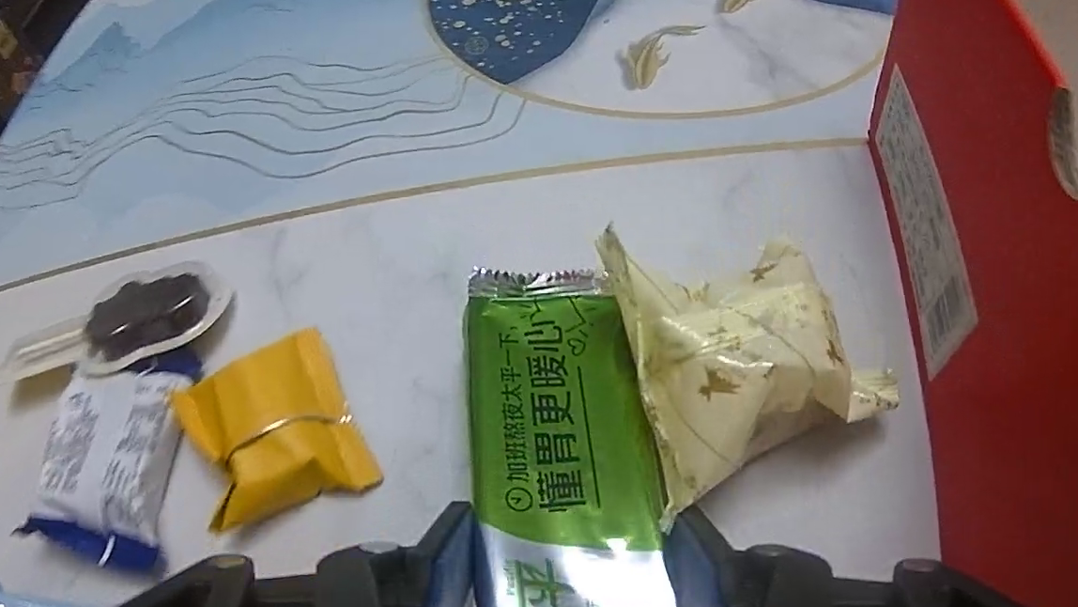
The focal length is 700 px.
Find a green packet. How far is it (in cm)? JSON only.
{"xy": [571, 579], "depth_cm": 12.9}
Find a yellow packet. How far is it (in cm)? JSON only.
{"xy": [269, 418], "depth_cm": 19.2}
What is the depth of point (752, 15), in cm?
28.7
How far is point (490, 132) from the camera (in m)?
0.265
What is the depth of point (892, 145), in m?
0.215
